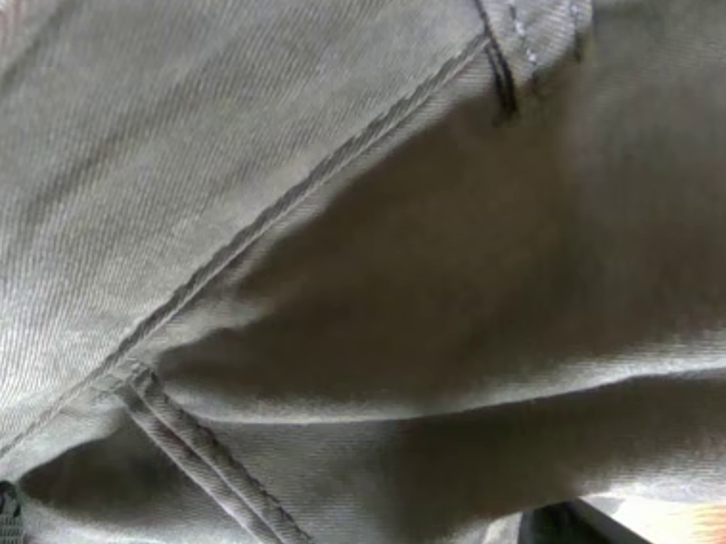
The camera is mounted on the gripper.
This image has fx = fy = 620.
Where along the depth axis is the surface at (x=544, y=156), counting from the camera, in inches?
~3.4 inches.
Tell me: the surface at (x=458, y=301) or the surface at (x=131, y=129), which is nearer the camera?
The surface at (x=131, y=129).
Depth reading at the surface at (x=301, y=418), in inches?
~3.5 inches.
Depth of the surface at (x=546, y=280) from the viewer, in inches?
~3.5 inches.
